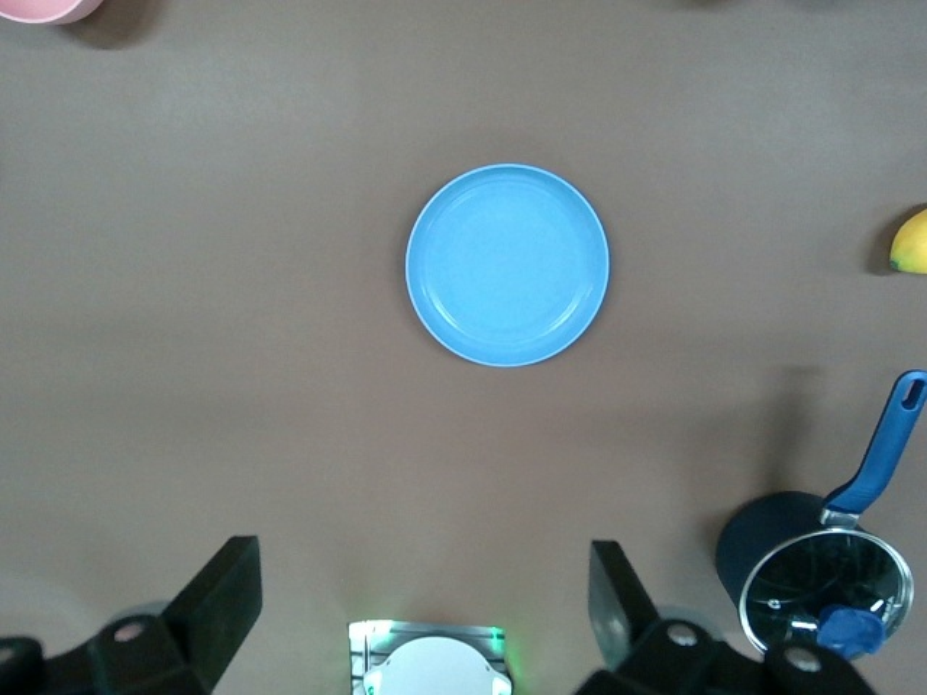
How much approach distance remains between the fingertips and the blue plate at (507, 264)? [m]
0.407 meters
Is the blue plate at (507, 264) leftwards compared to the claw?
nope
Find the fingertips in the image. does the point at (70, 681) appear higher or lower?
lower
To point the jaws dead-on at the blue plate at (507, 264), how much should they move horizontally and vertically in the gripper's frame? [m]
right 0.055 meters and up 0.098 meters
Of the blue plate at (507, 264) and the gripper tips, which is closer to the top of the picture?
the blue plate at (507, 264)
